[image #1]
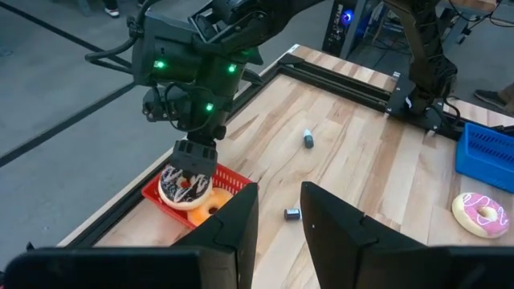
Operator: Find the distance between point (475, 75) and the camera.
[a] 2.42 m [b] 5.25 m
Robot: [a]
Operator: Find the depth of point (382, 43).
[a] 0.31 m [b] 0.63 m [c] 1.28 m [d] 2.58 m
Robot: [d]
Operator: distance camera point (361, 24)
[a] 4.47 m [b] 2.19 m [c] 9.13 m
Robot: [b]
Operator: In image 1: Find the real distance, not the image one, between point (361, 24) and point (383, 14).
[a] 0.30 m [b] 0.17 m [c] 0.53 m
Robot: [c]
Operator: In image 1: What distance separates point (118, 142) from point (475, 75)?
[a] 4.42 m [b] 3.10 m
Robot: [b]
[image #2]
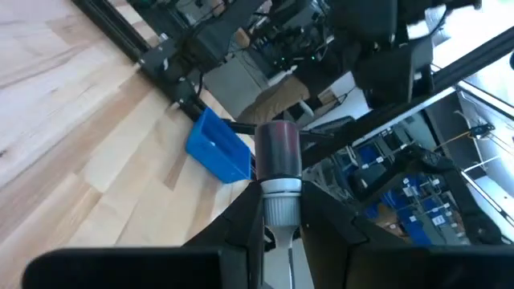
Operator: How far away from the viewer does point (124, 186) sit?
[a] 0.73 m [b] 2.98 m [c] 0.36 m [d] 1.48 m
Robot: [c]
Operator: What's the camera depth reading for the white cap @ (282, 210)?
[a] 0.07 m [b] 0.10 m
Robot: [b]
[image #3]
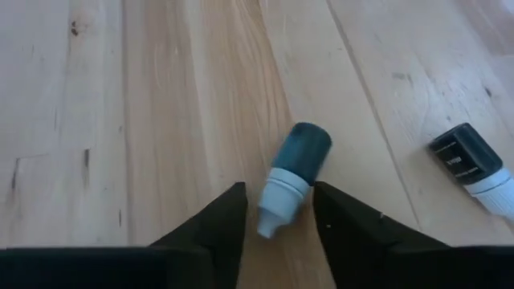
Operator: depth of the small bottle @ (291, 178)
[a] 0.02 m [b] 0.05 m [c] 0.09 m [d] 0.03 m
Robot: [c]
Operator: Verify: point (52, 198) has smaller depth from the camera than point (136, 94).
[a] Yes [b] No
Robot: [a]
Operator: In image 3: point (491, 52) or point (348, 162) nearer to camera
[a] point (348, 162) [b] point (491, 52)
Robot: [a]
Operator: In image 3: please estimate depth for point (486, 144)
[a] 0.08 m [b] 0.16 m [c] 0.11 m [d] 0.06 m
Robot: [c]
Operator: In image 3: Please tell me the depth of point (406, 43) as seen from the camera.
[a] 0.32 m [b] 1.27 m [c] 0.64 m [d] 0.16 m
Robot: [d]
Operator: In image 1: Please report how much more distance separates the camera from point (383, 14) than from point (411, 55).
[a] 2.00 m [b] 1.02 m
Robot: [a]
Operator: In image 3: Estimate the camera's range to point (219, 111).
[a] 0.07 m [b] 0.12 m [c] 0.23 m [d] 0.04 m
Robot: [b]
